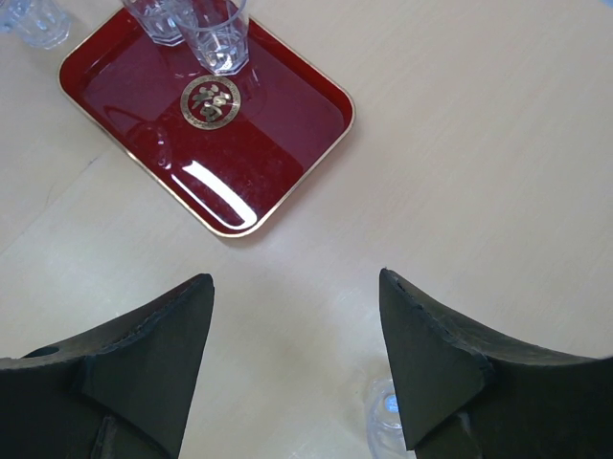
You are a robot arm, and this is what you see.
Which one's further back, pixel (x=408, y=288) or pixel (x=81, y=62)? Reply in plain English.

Pixel (x=81, y=62) sits farther back.

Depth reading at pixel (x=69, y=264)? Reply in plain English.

About 32 centimeters.

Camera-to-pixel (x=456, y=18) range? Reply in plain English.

It's about 37 centimeters away.

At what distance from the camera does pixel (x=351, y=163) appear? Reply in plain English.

The depth is 34 centimeters.

